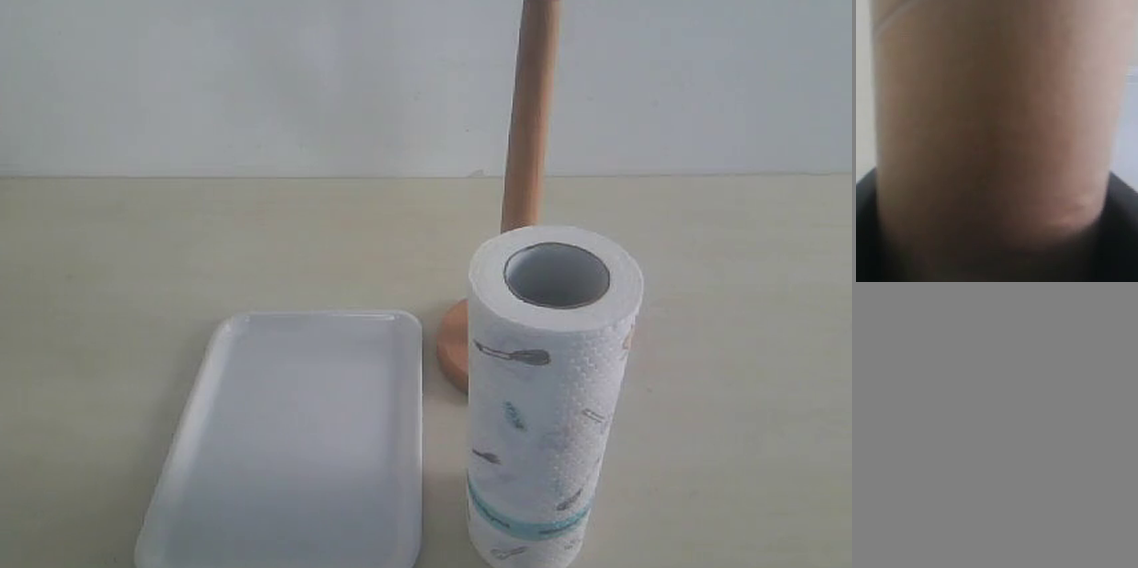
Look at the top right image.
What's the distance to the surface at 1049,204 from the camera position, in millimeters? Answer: Its depth is about 88 mm.
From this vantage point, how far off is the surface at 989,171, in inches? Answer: Around 3 in.
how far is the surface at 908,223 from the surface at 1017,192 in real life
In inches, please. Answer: Around 1 in, point to point.
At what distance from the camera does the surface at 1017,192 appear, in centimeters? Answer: Close to 9 cm.
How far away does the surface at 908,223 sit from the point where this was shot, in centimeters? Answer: It's about 9 cm away.
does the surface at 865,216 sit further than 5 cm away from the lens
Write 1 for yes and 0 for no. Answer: 1
